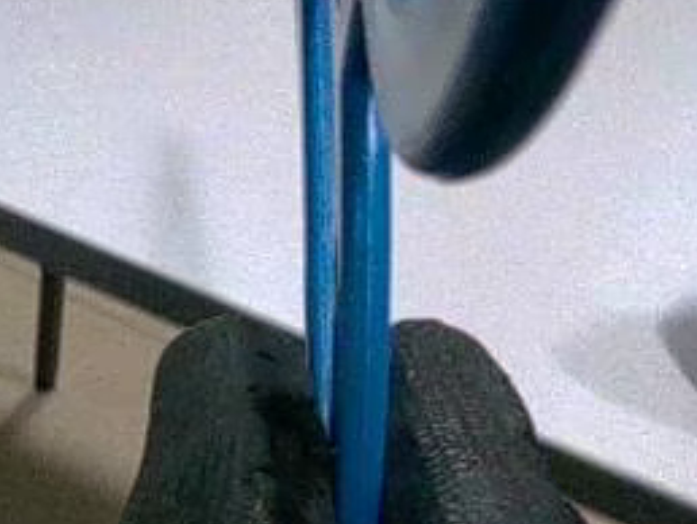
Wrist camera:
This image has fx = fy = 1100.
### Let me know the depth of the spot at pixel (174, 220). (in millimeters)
~319 mm

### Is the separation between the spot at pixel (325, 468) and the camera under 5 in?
Yes

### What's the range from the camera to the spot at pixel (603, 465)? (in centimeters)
~25.5 cm

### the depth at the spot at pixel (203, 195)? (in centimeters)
~33.6 cm

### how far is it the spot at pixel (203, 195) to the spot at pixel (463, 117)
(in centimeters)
~27.6 cm

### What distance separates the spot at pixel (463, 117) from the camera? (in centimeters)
~6.5 cm

